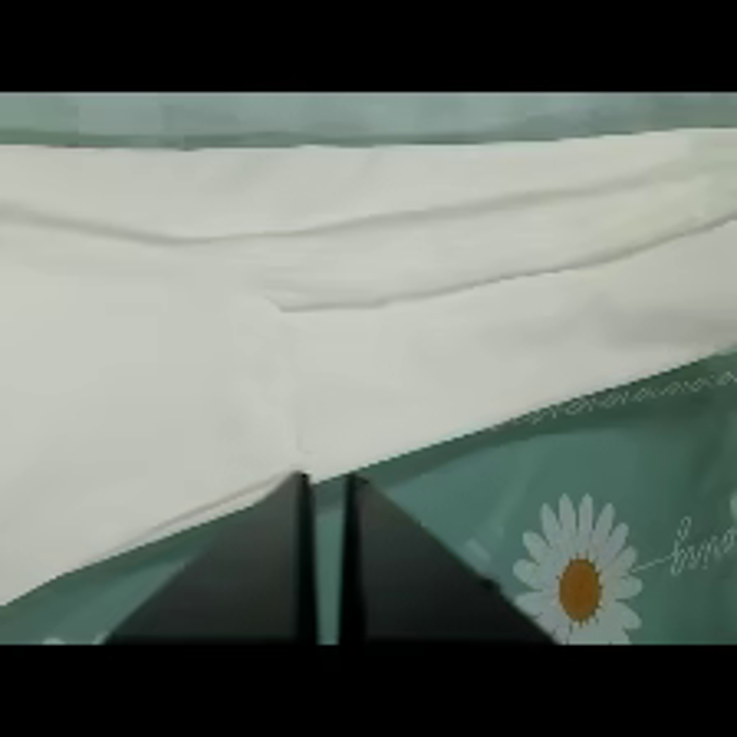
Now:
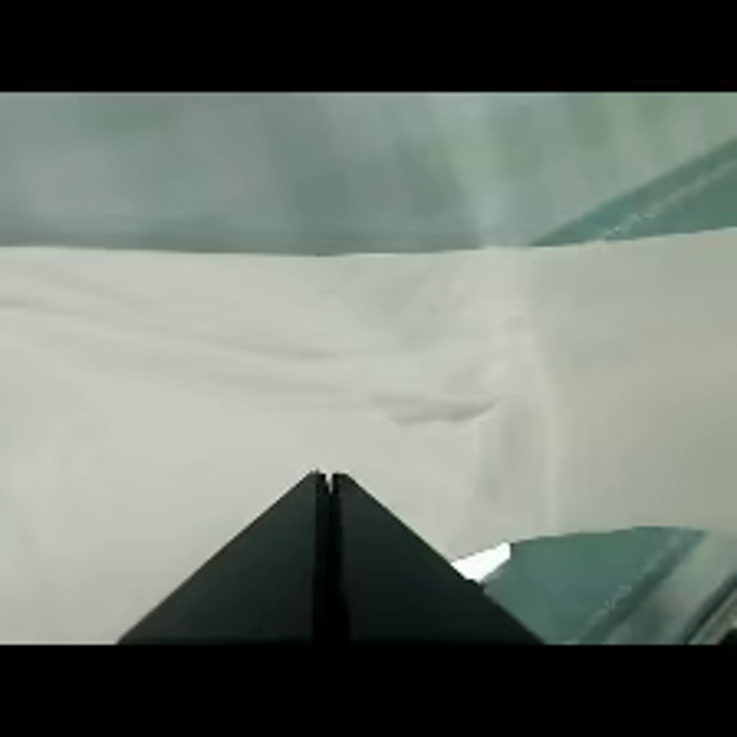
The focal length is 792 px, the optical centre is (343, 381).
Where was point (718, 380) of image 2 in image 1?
out of view
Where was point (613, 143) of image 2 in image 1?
out of view
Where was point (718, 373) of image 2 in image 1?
out of view
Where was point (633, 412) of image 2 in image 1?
out of view
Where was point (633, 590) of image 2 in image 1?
out of view
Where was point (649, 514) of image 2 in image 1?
out of view
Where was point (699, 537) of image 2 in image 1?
out of view
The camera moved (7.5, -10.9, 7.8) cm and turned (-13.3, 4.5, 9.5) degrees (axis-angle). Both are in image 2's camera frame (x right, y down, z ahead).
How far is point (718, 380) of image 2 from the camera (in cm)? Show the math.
Match in image 1: out of view, so can't triangulate
Depth by eye ≈ 61.7 cm
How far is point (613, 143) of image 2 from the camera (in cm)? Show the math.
Match in image 1: out of view, so can't triangulate
Depth by eye ≈ 53.7 cm
